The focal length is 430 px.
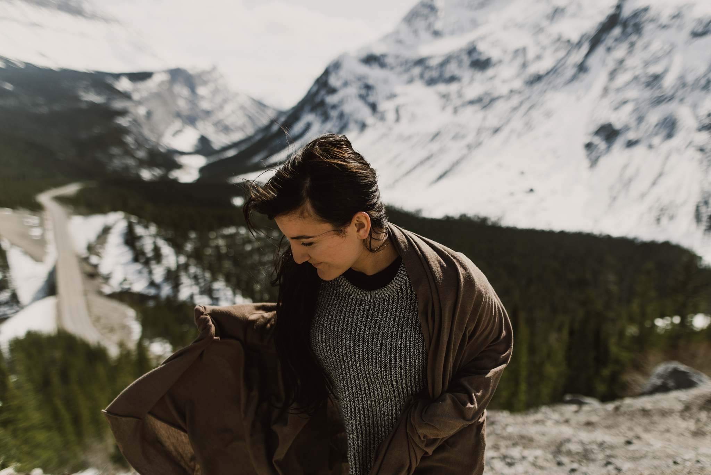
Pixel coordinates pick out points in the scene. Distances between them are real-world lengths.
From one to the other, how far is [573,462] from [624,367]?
24.0 metres

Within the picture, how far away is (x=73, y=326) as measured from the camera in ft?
161

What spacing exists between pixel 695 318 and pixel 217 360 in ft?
146

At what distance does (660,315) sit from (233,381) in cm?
4287

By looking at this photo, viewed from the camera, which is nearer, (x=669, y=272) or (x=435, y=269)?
(x=435, y=269)

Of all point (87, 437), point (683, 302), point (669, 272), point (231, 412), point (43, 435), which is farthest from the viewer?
point (669, 272)

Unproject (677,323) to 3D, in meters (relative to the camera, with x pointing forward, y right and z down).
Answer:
(28.91, 21.85, 5.83)

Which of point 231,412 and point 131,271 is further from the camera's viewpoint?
point 131,271

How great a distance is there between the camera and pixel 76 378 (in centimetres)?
2558

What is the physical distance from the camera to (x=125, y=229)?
78938 mm

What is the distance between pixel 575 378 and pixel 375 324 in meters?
28.6

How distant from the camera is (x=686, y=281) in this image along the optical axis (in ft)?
104

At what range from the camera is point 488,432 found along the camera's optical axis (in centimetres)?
654

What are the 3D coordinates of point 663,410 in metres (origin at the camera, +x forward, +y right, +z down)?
(6.79, 4.92, 2.75)

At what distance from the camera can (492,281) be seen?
208ft

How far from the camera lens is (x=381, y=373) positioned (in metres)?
2.20

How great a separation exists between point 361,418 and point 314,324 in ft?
1.92

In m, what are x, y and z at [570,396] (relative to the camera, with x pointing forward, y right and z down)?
(11.38, 5.74, 4.26)

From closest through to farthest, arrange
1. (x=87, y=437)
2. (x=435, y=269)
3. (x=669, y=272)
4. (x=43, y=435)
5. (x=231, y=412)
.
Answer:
(x=435, y=269) → (x=231, y=412) → (x=43, y=435) → (x=87, y=437) → (x=669, y=272)

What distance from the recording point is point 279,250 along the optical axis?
99.9 inches

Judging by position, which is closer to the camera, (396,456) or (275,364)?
(396,456)

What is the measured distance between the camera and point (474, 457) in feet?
7.25

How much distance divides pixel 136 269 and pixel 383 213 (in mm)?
73769
